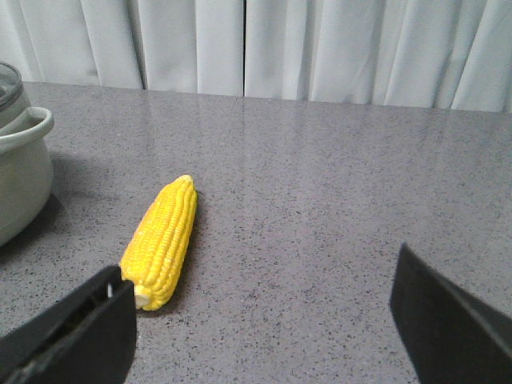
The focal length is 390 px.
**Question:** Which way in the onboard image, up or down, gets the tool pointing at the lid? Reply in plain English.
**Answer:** Needs to go up.

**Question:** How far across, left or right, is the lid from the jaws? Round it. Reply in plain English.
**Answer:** Something like 25 cm left.

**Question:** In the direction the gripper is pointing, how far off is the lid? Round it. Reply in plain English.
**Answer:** Close to 31 cm.

